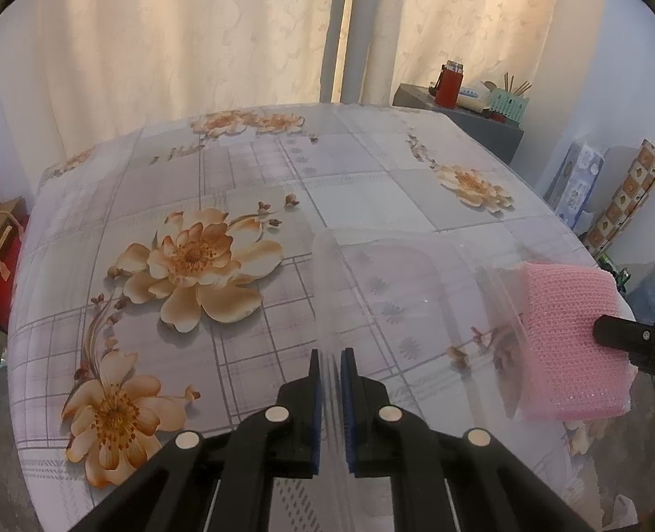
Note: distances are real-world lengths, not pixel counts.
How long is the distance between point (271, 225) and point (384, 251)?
8.7 cm

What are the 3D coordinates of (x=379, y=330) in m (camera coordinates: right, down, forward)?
(0.031, 0.038, 0.163)

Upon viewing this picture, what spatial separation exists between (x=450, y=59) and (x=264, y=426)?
4.590 feet

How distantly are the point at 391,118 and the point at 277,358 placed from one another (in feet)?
1.304

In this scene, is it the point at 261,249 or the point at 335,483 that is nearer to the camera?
the point at 335,483

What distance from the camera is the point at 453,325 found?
0.559ft

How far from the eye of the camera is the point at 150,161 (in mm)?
273

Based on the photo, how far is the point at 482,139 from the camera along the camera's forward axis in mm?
917

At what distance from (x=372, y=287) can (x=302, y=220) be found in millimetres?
79

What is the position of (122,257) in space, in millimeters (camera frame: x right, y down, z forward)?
(-158, -10, 178)

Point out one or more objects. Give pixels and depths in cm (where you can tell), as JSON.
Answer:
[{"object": "red flask", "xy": [447, 78], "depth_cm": 76.8}, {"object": "dark side table", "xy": [466, 113], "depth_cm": 83.0}, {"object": "flowered table", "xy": [215, 201], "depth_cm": 22.8}, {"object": "clear plastic container", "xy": [400, 294]}, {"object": "sponge", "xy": [568, 341]}]

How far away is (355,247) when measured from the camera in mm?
205

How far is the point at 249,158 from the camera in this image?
279 mm

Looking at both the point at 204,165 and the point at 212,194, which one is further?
the point at 204,165

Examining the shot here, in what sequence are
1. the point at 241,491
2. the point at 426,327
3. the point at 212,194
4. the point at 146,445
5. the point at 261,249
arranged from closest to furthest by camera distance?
the point at 241,491 → the point at 146,445 → the point at 426,327 → the point at 261,249 → the point at 212,194

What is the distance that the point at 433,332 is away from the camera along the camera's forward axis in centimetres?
16.6

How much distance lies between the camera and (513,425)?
130 millimetres

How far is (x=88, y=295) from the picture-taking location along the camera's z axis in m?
0.152
